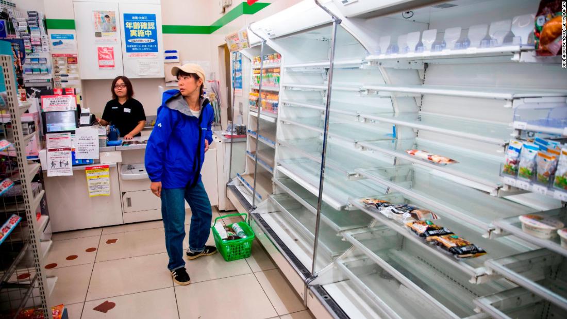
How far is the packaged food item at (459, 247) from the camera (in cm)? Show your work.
Opposite edges: (425, 239), (486, 253)
True span ≈ 29.9 cm
Apparent span = √((486 - 425)² + (253 - 239)²) = 63 px
Focal length ≈ 360 px
Distance = focal length × true span / apparent span = 360 × 29.9 / 63 = 170.9 cm
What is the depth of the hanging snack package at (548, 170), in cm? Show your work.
Opposite edges: (548, 152), (542, 184)
True span ≈ 11.9 cm
Apparent span = √((548 - 542)² + (184 - 152)²) = 33 px
Distance = focal length × true span / apparent span = 360 × 11.9 / 33 = 129.8 cm
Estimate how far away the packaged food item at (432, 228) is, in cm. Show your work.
Opposite edges: (405, 224), (453, 233)
True span ≈ 26.0 cm
Apparent span = √((453 - 405)² + (233 - 224)²) = 49 px
Distance = focal length × true span / apparent span = 360 × 26.0 / 49 = 191.0 cm
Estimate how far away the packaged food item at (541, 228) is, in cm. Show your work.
Opposite edges: (518, 217), (564, 225)
True span ≈ 17.8 cm
Apparent span = √((564 - 518)² + (225 - 217)²) = 47 px
Distance = focal length × true span / apparent span = 360 × 17.8 / 47 = 136.3 cm
